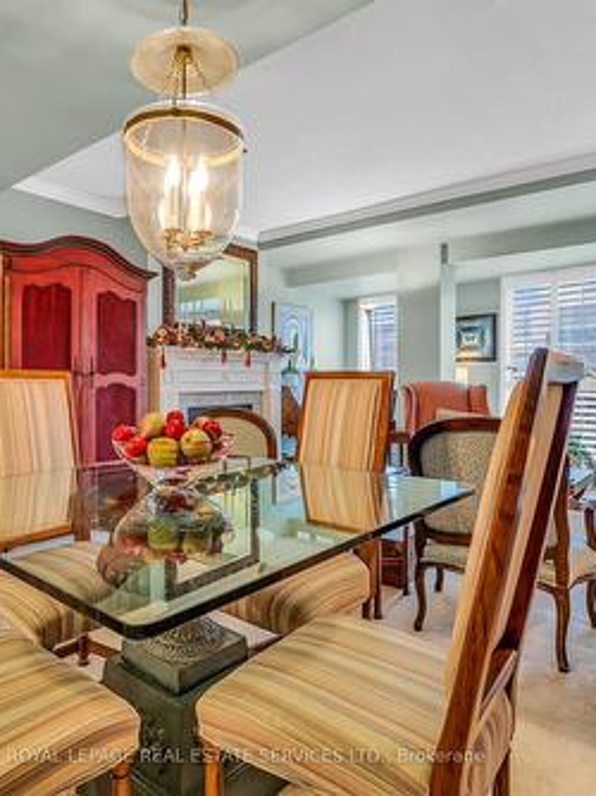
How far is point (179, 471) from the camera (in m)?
1.52
